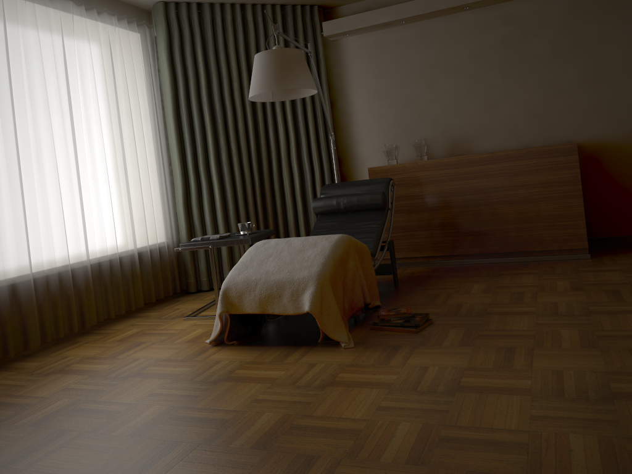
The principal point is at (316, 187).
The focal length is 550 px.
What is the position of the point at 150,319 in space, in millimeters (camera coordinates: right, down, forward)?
(-1168, 930, 3858)

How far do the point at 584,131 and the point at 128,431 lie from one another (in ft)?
13.3

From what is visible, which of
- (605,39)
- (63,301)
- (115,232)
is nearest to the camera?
(63,301)

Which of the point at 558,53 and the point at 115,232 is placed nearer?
the point at 115,232

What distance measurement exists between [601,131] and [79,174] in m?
4.04

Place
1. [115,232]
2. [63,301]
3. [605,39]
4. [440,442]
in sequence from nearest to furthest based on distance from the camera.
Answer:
[440,442] → [63,301] → [115,232] → [605,39]

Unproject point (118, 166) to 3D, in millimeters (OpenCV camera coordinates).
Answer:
(-1479, -157, 4090)

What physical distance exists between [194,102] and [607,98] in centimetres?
341

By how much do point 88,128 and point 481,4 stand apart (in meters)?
3.33

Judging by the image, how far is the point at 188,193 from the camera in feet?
15.4

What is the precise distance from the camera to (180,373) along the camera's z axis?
2615 millimetres

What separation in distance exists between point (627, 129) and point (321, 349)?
324cm

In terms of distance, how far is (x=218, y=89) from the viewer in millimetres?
4720

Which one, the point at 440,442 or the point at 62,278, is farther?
the point at 62,278

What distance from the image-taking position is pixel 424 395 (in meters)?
2.04

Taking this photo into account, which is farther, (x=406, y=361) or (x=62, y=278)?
(x=62, y=278)

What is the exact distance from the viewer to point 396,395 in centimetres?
206

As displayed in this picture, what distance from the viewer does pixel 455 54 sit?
4871 millimetres

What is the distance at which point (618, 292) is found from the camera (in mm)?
3127

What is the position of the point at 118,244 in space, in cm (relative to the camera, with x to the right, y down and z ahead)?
(-147, 42, 404)

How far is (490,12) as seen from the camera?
473cm

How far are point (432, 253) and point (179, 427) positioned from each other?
3.02 m

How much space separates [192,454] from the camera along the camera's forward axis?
1.79 meters
